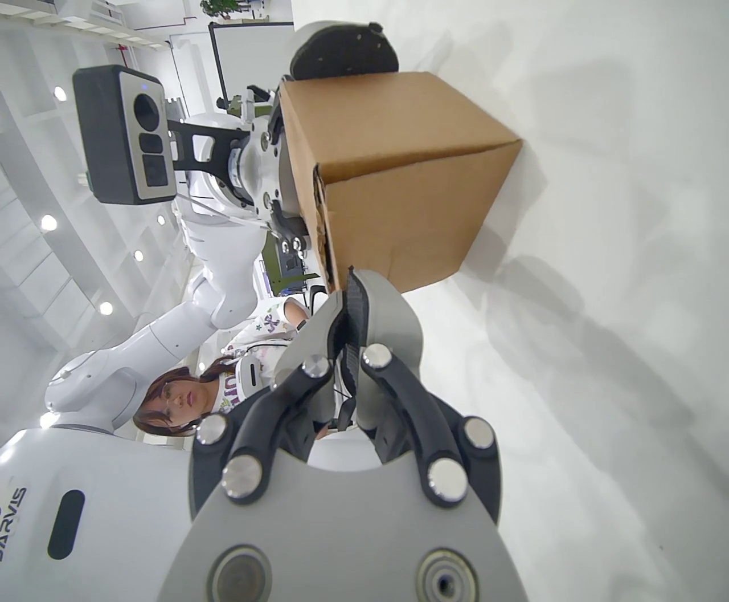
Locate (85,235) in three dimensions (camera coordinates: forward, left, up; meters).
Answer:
(3.792, 4.140, 0.721)

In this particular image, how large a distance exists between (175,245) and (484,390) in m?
7.158

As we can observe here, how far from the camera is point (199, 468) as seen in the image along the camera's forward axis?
6.0cm

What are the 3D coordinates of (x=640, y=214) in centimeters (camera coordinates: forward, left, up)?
(7.0, -7.7, 1.9)

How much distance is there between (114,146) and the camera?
127 millimetres

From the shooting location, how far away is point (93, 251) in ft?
12.707

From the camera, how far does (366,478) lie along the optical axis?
6.0cm

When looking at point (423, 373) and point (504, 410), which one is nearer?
point (504, 410)

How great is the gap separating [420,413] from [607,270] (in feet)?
0.244

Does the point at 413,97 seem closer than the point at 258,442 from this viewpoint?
No

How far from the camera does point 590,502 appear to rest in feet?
0.333

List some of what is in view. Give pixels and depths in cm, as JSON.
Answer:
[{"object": "carton", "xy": [399, 171], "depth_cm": 9.3}]

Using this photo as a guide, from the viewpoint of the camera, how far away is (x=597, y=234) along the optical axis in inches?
3.25

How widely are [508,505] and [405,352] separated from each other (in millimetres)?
160

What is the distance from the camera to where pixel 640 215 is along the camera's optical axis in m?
0.070

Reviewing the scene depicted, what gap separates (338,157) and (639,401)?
0.124 metres

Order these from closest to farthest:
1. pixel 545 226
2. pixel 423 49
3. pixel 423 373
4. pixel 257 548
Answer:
pixel 257 548 → pixel 545 226 → pixel 423 49 → pixel 423 373

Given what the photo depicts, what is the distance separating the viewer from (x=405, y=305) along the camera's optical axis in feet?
0.317
